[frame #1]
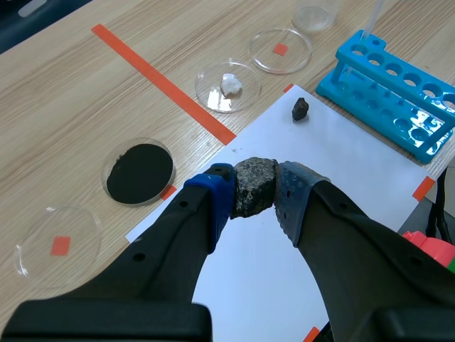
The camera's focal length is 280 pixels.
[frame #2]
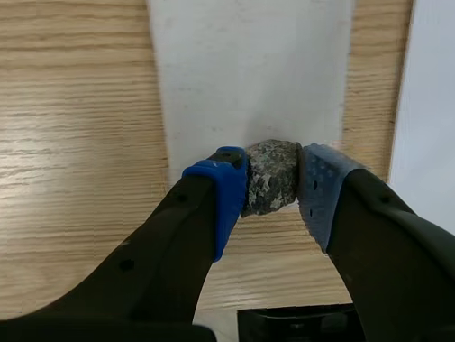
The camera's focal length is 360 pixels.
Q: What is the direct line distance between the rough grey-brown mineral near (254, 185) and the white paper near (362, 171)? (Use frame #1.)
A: about 0.237m
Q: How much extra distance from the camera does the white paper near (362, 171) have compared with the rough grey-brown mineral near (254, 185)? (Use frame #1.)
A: about 0.189m
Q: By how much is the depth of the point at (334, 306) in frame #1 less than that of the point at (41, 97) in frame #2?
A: 0.025m
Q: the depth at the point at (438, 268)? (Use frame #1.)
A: about 0.071m
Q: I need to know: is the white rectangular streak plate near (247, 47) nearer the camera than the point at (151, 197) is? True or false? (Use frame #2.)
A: true
